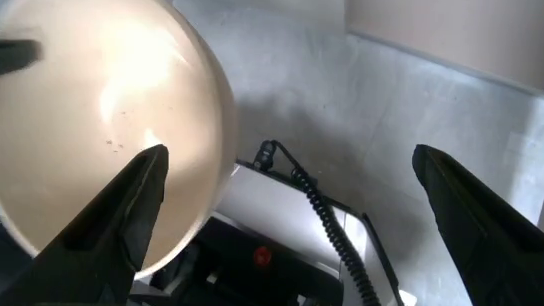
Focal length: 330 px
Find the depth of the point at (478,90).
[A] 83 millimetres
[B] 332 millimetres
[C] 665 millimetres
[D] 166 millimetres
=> [C]
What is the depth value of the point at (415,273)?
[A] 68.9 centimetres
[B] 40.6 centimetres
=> [A]
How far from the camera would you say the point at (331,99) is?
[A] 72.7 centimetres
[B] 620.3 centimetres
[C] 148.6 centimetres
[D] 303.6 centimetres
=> [A]
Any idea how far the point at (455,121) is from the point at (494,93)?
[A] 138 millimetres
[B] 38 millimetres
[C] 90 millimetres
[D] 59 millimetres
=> [C]
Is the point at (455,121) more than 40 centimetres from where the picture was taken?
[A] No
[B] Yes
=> [B]
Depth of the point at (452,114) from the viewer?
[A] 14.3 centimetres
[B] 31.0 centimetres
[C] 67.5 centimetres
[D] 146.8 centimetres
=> [C]
